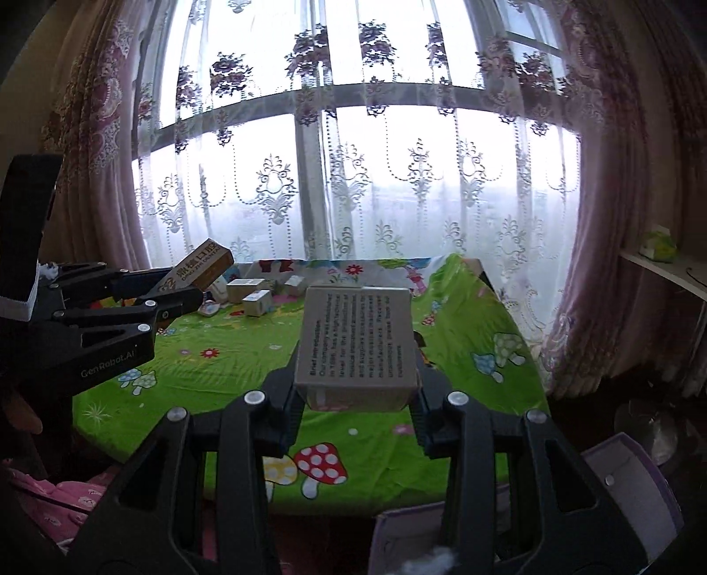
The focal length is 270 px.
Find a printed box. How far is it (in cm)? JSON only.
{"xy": [358, 350], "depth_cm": 8.5}
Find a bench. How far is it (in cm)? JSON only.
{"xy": [471, 346], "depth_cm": 37.2}
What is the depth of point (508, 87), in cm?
60.4
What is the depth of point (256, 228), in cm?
80.9
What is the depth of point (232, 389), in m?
0.340
